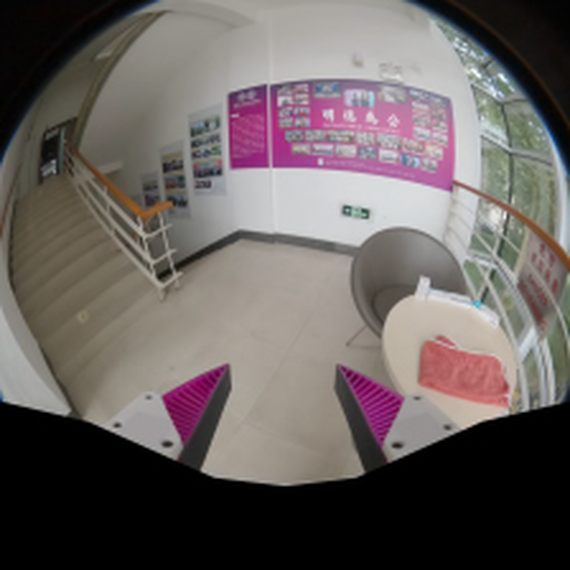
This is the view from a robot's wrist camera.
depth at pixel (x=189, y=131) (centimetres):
260.1
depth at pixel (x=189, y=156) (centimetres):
287.2
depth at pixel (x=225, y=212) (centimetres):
320.1
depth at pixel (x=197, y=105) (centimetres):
230.7
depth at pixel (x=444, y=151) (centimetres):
155.6
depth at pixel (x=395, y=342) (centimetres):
58.3
